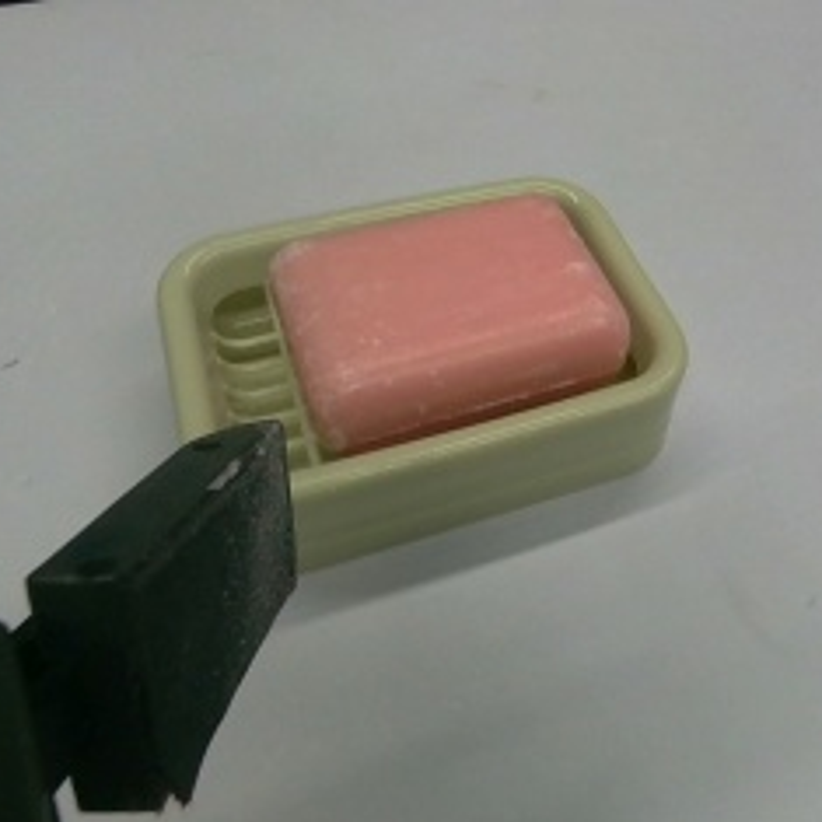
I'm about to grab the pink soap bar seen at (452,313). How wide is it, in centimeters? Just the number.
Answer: 5.3
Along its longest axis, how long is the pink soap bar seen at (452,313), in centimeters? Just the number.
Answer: 7.4
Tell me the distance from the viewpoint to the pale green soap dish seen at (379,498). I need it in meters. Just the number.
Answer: 0.171
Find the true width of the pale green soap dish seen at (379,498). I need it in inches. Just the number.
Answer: 4.7
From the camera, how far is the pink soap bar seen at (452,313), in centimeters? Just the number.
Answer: 17.2
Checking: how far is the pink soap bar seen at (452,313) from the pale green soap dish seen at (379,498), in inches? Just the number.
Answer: 1.8
